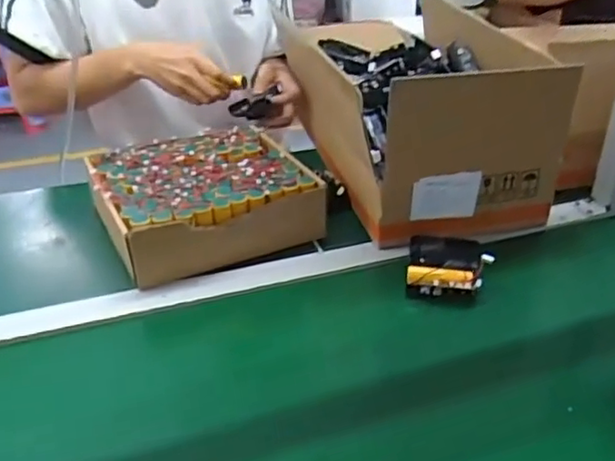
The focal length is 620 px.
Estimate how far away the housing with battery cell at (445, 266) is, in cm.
69.6
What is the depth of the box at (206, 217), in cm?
77.3
